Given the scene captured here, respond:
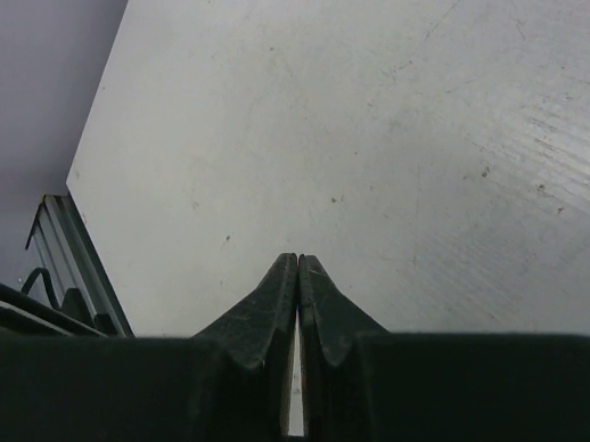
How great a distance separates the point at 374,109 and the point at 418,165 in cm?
4.3

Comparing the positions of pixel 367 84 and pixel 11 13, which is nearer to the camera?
pixel 367 84

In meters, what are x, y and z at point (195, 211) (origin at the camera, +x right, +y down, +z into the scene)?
(-0.077, -0.008, 0.350)

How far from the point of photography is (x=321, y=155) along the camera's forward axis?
0.854 ft

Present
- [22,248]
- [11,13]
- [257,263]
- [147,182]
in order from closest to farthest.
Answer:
[257,263], [147,182], [11,13], [22,248]

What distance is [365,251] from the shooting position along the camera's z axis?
9.06 inches

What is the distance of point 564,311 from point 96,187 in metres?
0.473

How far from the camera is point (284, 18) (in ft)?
0.985

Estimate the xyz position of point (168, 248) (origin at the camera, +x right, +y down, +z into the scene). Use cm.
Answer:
(-10.5, 2.3, 37.3)

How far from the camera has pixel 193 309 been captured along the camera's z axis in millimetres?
336

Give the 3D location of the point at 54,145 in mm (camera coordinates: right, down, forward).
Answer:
(-324, -102, 605)

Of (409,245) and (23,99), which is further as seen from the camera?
(23,99)

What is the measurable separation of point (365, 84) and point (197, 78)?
0.183 metres

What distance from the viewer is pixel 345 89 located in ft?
0.830

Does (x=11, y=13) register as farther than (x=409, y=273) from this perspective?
Yes

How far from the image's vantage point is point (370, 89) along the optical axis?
240mm

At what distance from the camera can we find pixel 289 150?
0.921 ft

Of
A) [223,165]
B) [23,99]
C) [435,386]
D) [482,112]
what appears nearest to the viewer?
[435,386]

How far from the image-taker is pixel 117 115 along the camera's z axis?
48.5cm

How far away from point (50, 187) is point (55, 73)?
161 mm

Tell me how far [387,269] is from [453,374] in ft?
0.626

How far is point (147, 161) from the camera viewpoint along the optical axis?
16.56 inches
